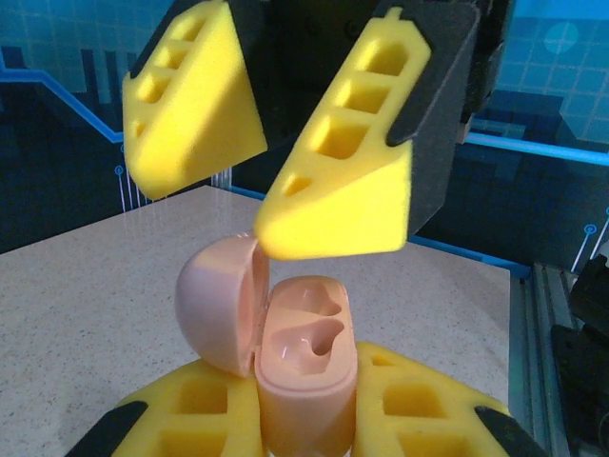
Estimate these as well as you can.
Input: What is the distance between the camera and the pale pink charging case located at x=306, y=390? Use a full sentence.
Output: The pale pink charging case located at x=306, y=390 has a depth from the camera of 6 centimeters.
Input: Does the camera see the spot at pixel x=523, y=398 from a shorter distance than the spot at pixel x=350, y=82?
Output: no
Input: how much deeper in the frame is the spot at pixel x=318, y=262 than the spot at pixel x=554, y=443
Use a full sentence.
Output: The depth of the spot at pixel x=318, y=262 minus the depth of the spot at pixel x=554, y=443 comes out to 27 centimeters.
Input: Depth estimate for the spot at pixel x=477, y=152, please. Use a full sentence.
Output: Seen from the camera, the spot at pixel x=477, y=152 lies at a depth of 68 centimeters.
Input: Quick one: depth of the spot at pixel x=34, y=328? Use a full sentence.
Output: The range from the camera to the spot at pixel x=34, y=328 is 42 centimeters.
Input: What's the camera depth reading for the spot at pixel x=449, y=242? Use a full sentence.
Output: The camera is separated from the spot at pixel x=449, y=242 by 75 centimeters.
